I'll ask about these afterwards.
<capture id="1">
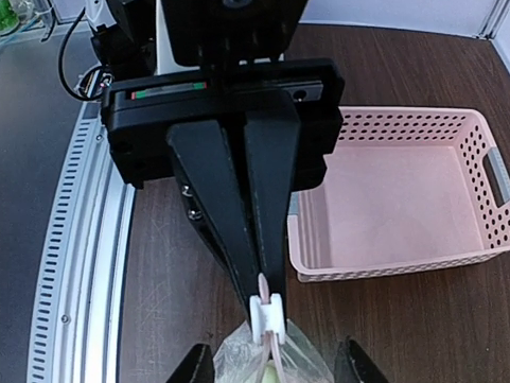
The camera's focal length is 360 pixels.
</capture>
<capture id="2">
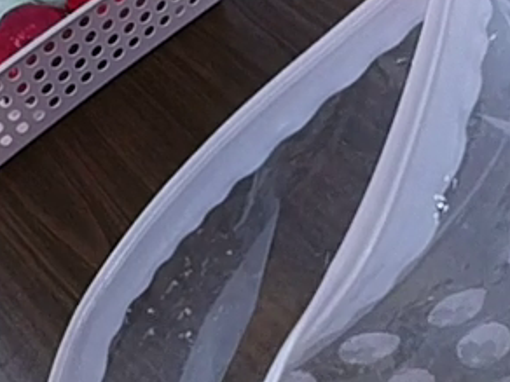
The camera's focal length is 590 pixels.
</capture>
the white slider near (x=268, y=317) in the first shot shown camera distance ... 0.107 m
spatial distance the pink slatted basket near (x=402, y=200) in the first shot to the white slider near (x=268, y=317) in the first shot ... 0.410 m
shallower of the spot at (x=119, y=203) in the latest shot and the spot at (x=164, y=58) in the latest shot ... the spot at (x=119, y=203) in the latest shot
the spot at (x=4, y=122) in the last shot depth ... 0.379 m
